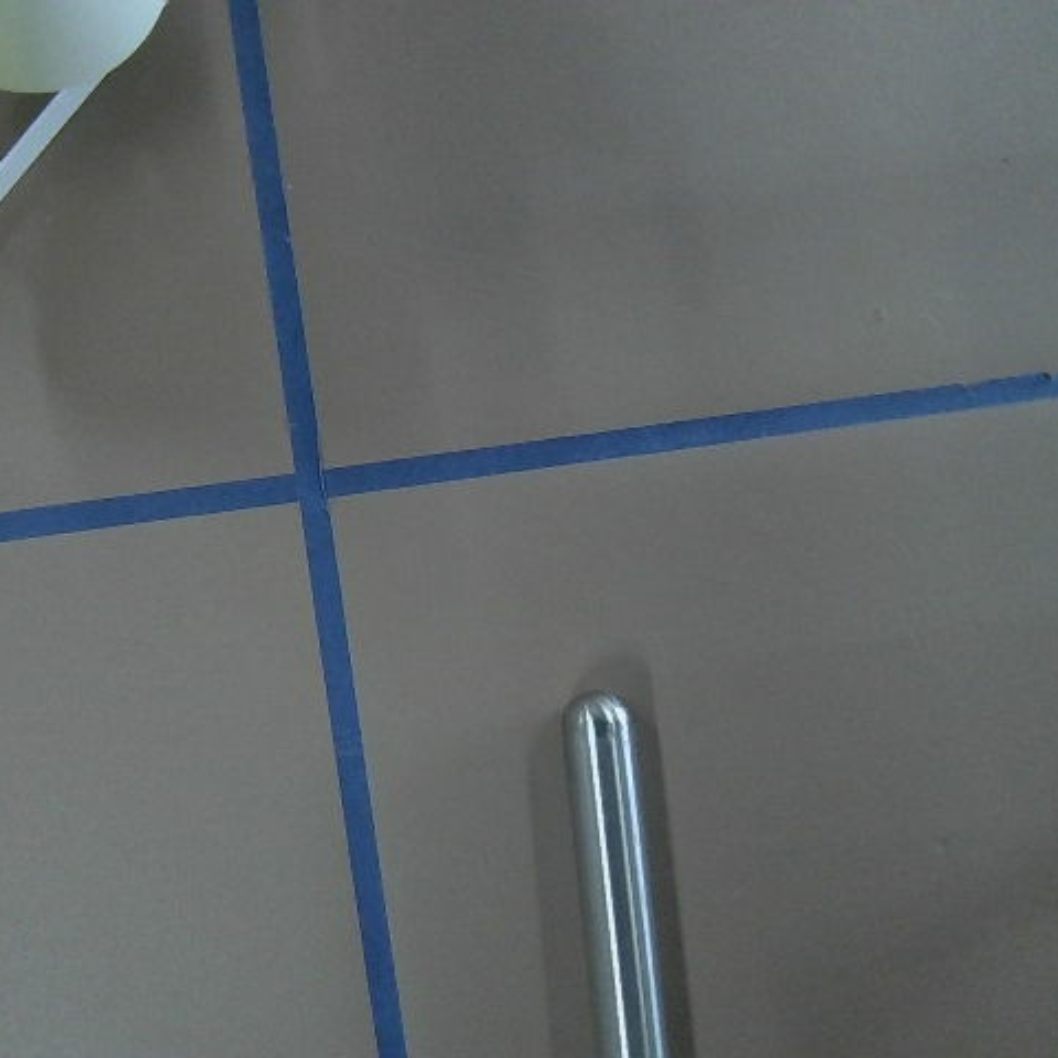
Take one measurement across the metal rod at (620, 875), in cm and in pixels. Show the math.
True size ≈ 2.3 cm
Edges: (583, 880), (649, 873)
Apparent size = √((649 - 583)² + (880 - 873)²) = 66 px
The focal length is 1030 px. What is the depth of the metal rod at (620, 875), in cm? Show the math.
Depth = focal length × true size / apparent size = 1030 × 2.3 / 66 = 35.9 cm
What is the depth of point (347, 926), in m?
0.355
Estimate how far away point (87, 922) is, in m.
0.349
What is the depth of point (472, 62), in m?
0.348
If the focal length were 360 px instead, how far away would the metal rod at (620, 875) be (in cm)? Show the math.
Depth = focal length × true size / apparent size = 360 × 2.3 / 66 = 12.5 cm
